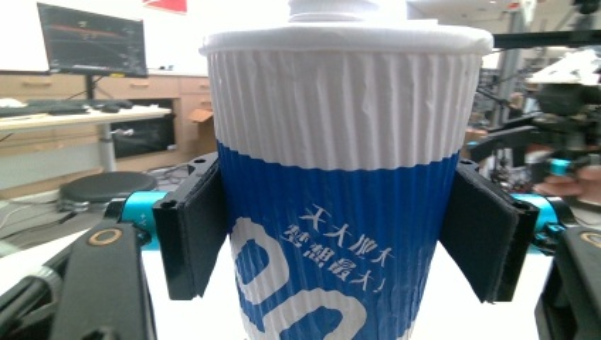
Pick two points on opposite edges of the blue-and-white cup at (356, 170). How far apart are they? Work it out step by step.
Physical size ≈ 5.8 cm
Edges: (221, 170), (454, 170)
Size in the image = 454 - 221 = 233 px
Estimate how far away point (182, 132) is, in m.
2.81
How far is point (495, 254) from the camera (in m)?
0.07
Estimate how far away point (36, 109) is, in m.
1.22
